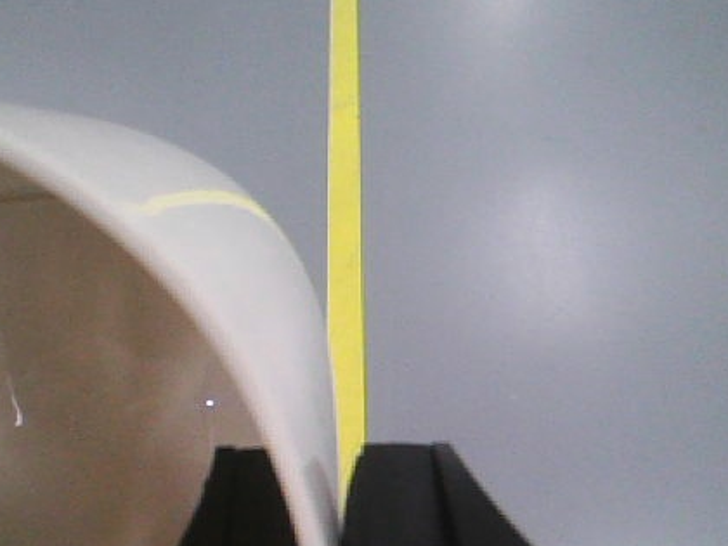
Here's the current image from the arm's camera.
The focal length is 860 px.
I want to know how far pixel (456,129) is from the camera.
a) 2.51 metres
b) 1.33 metres
b

Compute the depth of pixel (656,260) in camera coordinates.
a) 4.03 metres
b) 2.26 metres
c) 0.71 metres
d) 1.27 metres
b

How far away does pixel (319,432) sit from the point where this was shot?
a) 0.11 metres
b) 0.06 metres
a

In terms of distance to the camera, which is greater: pixel (663,430) or pixel (195,182)?
a) pixel (195,182)
b) pixel (663,430)
b

How far is pixel (195,182) from pixel (255,517)?
a) 0.05 metres
b) 0.11 metres
a

How distant is pixel (675,125) from pixel (319,432)?
a) 0.83 metres
b) 1.49 metres
c) 2.67 metres
b

Is pixel (255,517) farther from the camera than pixel (675,125)?
a) Yes
b) No
b

Tell me how far it is between pixel (656,260) and pixel (663,430).
a) 3.12 metres
b) 1.89 metres
c) 1.14 metres
c

